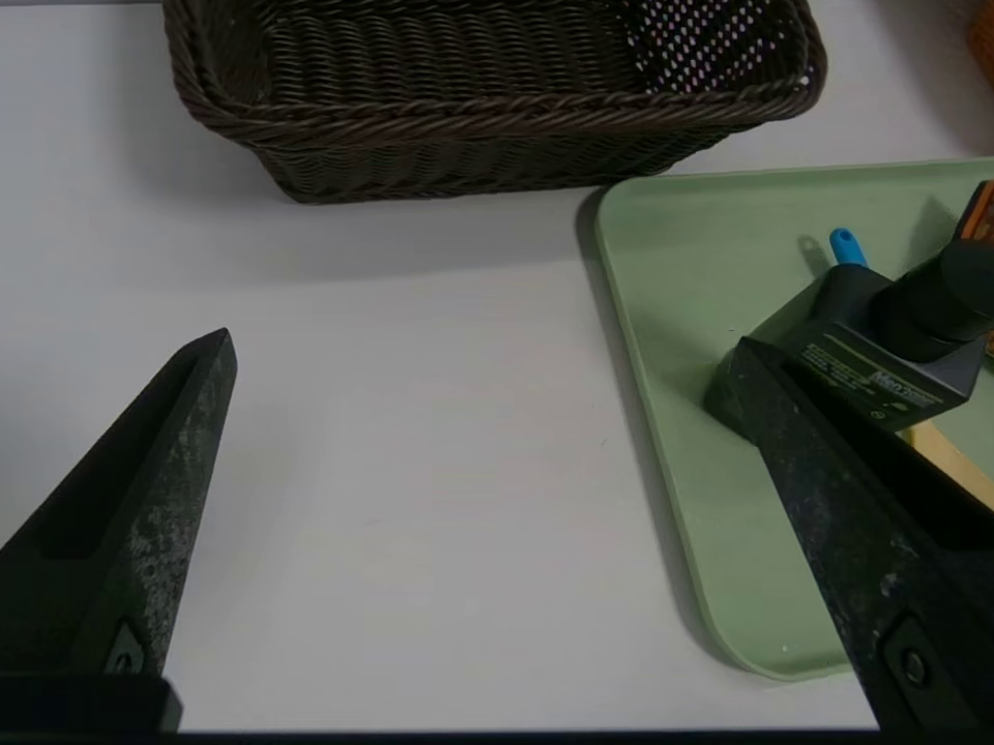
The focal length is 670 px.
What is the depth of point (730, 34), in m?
0.352
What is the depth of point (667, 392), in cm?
34.5
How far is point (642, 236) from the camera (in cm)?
38.2
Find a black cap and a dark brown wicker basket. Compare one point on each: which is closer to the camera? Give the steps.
Black cap: pixel (966, 291), depth ≈ 21.8 cm
Dark brown wicker basket: pixel (529, 117), depth ≈ 28.0 cm
Comparison: 21.8 < 28.0
Answer: black cap
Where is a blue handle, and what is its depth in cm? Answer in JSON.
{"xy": [847, 246], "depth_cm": 36.8}
